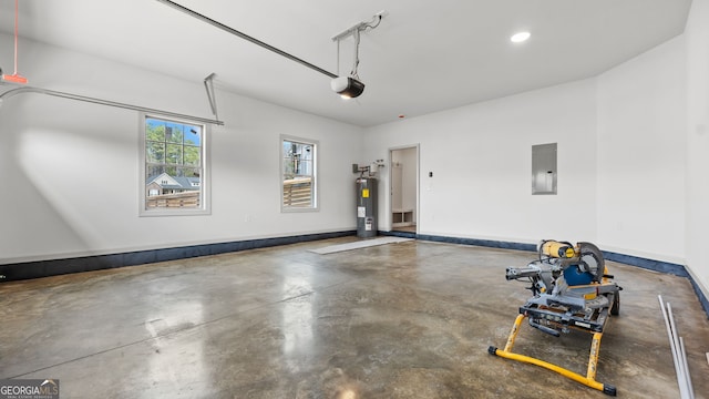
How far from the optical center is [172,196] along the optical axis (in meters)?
5.13

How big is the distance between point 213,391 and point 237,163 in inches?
191

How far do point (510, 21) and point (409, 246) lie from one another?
4.27 metres

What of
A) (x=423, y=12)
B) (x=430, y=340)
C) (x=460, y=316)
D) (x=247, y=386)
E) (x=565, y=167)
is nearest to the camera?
(x=247, y=386)

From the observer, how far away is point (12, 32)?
3686mm

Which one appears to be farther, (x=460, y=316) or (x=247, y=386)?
(x=460, y=316)

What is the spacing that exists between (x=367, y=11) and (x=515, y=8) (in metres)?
1.58

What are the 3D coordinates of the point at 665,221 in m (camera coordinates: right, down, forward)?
(4.22, 0.29, 4.00)

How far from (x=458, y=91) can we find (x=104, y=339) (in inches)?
237

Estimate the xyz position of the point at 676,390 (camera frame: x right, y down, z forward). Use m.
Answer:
(1.70, 1.01, 1.55)

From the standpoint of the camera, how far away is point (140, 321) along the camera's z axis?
247 cm

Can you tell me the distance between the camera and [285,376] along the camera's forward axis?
1682 millimetres

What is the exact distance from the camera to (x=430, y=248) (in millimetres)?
6023

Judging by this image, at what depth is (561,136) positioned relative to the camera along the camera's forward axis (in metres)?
5.29

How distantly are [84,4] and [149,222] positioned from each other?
296 centimetres

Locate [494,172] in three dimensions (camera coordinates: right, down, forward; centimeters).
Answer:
(290, -56, 610)

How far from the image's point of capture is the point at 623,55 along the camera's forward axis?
4.25m

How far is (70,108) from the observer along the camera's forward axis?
4.08m

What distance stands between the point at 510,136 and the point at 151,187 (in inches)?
262

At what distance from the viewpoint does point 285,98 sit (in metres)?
6.00

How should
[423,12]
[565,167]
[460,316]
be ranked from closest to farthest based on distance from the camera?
[460,316] → [423,12] → [565,167]

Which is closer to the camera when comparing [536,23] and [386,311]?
[386,311]

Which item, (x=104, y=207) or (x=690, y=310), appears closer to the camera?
(x=690, y=310)
